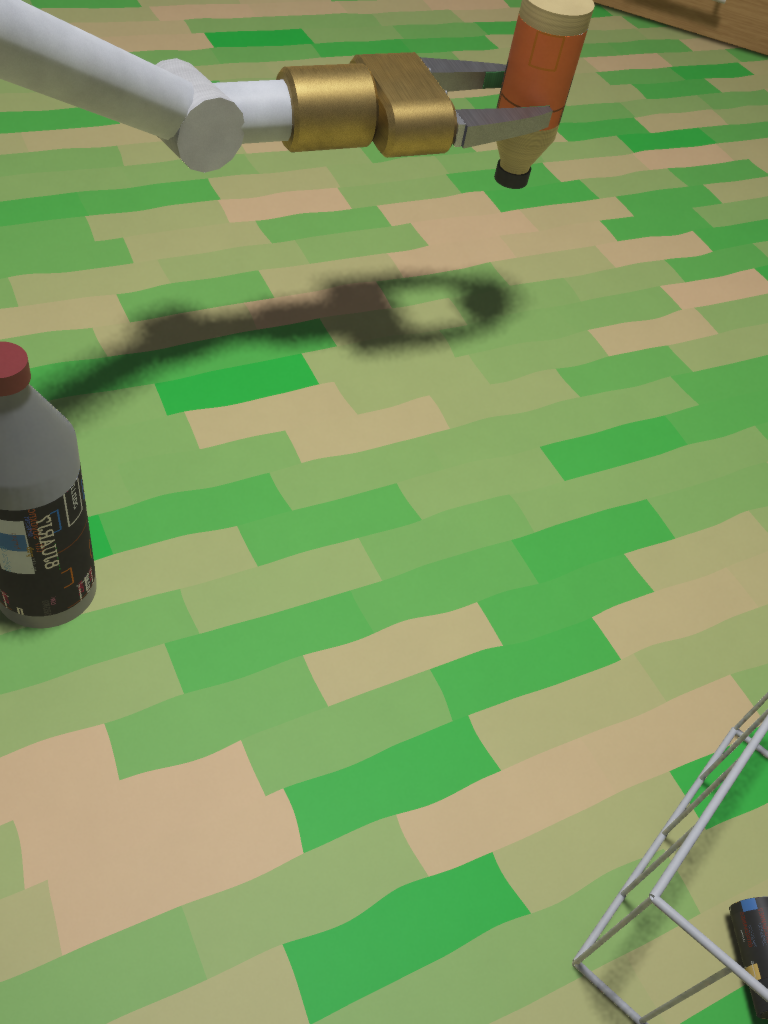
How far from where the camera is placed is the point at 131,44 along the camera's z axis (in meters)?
1.200

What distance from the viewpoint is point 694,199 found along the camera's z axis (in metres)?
1.171

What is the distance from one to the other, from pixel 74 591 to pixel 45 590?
0.076 ft

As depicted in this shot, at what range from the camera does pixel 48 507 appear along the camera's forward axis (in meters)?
0.550

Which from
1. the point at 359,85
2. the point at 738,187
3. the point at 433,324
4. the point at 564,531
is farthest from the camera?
the point at 738,187

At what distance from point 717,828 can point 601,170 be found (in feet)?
2.829

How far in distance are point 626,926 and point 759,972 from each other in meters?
0.078

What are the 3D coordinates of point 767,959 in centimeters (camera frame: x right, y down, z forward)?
(22.6, 26.3, 54.0)

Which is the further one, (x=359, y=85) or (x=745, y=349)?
(x=745, y=349)

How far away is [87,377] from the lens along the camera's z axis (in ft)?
2.623

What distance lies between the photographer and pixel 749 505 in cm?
82.7

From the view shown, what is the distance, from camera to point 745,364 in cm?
96.2

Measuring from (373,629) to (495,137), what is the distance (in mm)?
389

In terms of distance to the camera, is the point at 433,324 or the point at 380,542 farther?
the point at 433,324

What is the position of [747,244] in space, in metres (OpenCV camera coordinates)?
(0.443, -0.326, 1.120)

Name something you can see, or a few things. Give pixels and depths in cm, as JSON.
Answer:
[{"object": "bottle", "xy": [539, 77], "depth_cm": 71.0}]

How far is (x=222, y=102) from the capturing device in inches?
25.05

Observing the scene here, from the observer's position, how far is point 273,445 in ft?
2.567
